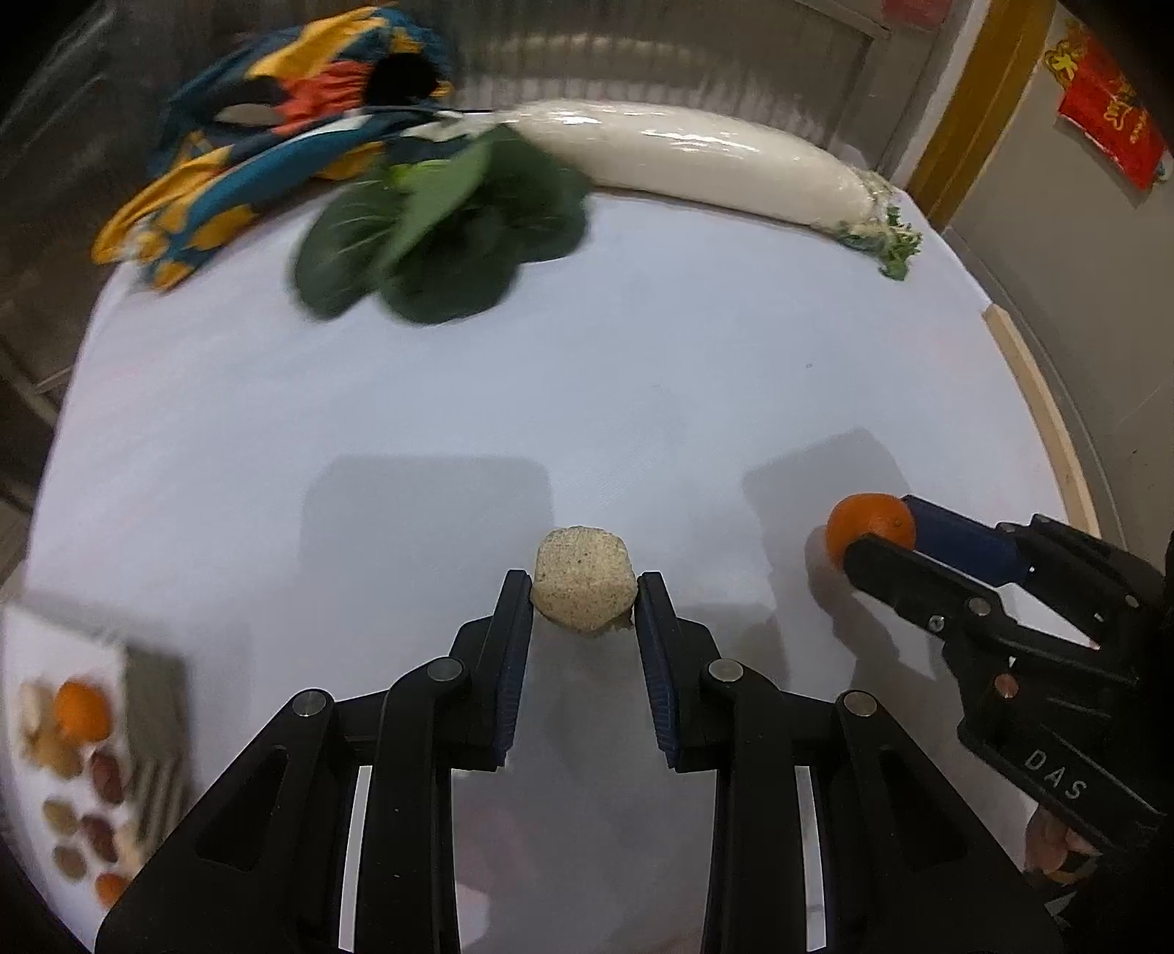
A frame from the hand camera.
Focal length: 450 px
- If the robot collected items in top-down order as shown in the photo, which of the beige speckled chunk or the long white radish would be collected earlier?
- the long white radish
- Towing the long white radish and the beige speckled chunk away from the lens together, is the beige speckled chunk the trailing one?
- yes
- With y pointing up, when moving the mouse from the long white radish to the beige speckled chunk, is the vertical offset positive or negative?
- negative
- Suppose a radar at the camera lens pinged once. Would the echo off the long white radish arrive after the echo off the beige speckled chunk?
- yes
